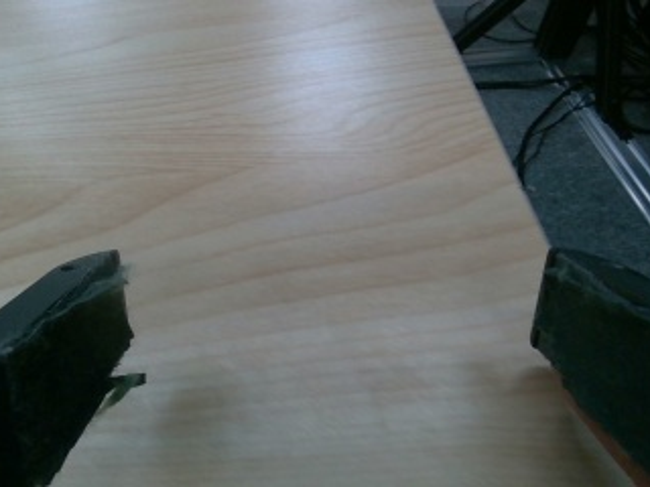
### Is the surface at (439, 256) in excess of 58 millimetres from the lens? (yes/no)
yes

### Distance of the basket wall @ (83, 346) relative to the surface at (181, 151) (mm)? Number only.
not in the image

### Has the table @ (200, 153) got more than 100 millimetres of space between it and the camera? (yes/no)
yes

